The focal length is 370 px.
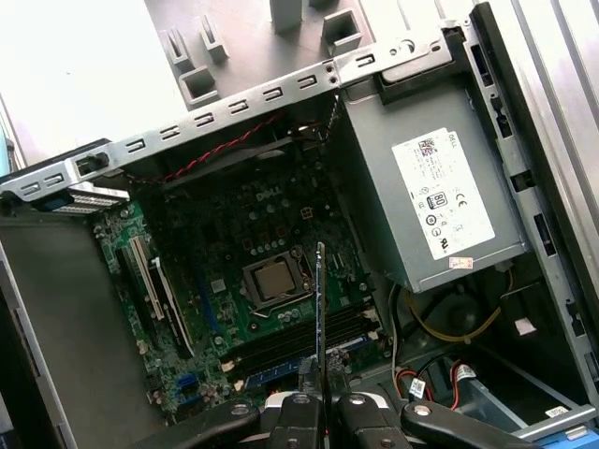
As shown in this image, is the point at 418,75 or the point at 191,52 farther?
the point at 191,52

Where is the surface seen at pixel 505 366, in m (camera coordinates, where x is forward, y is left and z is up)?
(0.320, -0.181, -0.119)

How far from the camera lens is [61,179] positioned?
0.728 feet

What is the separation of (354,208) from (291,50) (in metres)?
0.178

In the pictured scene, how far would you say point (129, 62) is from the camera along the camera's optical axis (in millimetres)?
391

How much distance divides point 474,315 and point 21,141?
20.31 inches

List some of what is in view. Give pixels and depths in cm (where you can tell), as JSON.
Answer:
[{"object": "grey power supply", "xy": [441, 196], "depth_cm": 23.7}, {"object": "stick", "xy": [319, 299]}, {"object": "processor socket", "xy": [273, 280], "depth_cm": 37.2}]

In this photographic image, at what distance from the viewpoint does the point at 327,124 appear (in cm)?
31.5

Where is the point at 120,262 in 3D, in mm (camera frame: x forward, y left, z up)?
(370, 178, -33)

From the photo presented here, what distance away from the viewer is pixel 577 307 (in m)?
0.226

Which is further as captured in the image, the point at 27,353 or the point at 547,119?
the point at 547,119

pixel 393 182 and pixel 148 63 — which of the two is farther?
pixel 148 63

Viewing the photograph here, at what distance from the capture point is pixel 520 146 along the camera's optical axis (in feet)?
0.741

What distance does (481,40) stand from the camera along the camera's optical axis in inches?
8.94

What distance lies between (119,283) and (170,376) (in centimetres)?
10.8

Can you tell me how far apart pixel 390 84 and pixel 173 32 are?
250mm

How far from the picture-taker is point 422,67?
22.5cm

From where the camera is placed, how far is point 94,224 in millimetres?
378
